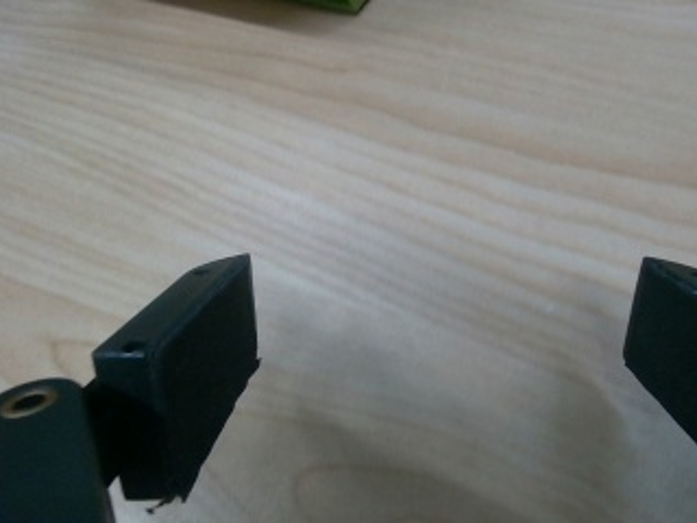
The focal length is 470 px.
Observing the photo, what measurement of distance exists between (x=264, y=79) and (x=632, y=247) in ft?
0.462

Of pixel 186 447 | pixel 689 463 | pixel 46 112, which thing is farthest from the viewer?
pixel 46 112

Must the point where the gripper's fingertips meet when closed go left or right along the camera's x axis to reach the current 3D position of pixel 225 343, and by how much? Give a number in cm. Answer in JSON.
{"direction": "left", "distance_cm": 4.1}

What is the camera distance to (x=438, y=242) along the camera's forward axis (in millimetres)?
131

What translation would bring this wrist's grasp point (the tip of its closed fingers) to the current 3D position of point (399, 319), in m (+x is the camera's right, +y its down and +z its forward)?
(-0.006, 0.006, 0.010)

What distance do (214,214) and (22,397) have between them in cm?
9.0

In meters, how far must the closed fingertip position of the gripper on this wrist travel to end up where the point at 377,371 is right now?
0.022

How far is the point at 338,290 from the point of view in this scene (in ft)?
0.420

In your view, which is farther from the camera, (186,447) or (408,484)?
(408,484)

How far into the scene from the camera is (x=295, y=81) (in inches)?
7.10

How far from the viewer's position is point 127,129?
177 mm

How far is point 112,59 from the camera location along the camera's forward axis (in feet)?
0.668

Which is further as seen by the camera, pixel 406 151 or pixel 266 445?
pixel 406 151

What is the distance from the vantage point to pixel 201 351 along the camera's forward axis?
0.076m

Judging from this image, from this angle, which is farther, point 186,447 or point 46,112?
point 46,112

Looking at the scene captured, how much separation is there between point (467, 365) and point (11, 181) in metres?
0.162

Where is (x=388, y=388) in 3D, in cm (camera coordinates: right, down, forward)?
(1.0, 3.0, 11.1)

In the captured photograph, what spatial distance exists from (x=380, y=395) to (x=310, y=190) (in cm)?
6.9

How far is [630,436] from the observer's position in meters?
0.097

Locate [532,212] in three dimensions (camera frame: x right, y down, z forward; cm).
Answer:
(5.3, -1.4, 13.3)

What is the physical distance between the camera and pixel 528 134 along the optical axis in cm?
14.9

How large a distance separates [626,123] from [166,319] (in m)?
0.149

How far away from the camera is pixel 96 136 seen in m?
0.177

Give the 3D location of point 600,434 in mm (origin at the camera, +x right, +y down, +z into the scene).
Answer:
(55, 38, 98)

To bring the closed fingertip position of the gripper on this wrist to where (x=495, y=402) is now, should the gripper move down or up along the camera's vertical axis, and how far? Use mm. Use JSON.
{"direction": "down", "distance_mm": 24}

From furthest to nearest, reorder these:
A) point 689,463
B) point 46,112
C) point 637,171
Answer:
1. point 46,112
2. point 637,171
3. point 689,463

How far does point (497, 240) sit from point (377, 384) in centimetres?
5.2
